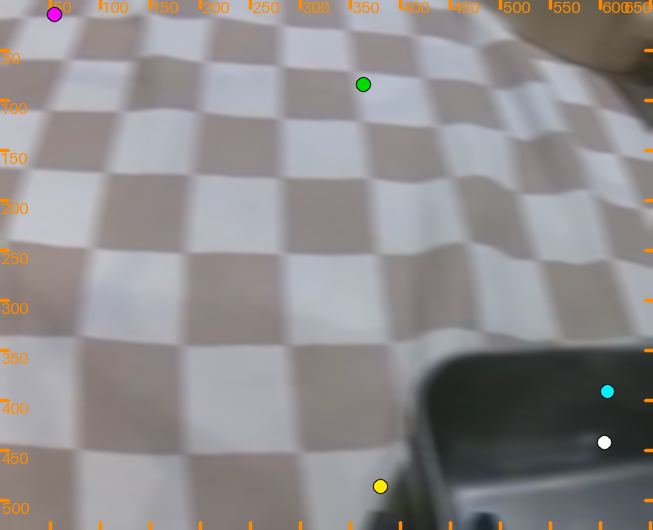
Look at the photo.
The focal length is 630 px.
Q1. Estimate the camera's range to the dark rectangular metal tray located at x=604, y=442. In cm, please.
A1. 19.0 centimeters

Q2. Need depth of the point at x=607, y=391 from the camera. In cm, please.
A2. 18.0 centimeters

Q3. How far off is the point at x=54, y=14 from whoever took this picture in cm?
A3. 31.6 centimeters

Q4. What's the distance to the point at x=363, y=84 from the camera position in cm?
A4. 31.1 centimeters

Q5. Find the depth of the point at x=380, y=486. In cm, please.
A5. 19.3 centimeters

